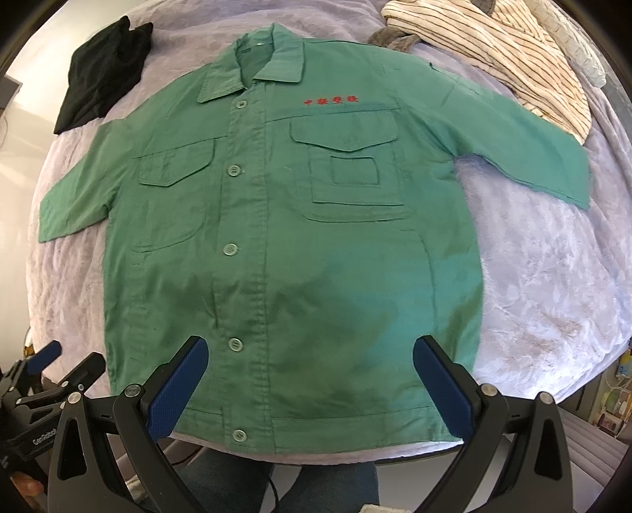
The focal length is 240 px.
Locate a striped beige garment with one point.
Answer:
(506,51)

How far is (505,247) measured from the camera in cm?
23.3

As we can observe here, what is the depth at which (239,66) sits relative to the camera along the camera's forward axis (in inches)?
11.28

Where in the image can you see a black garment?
[99,71]

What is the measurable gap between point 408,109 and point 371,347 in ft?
0.953

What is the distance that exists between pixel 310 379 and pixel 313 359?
2.1 cm

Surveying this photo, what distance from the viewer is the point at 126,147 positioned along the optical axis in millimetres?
288

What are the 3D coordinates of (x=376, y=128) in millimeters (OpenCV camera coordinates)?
(79, -172, 256)

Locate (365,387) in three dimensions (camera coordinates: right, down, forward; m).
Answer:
(0.053, 0.117, 0.217)

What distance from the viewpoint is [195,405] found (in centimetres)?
23.3

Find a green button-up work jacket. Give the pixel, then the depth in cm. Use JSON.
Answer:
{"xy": [284, 245], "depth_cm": 24.7}

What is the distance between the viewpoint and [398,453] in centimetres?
20.7

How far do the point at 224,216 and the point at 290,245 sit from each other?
9.0 cm

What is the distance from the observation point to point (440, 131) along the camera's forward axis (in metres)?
0.236

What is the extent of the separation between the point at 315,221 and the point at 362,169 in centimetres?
8.2

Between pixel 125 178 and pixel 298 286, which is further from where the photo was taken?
pixel 125 178

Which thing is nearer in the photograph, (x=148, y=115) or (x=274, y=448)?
(x=274, y=448)

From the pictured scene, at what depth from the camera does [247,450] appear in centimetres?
21.1

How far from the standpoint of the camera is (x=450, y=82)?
244 millimetres

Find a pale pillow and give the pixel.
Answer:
(573, 47)
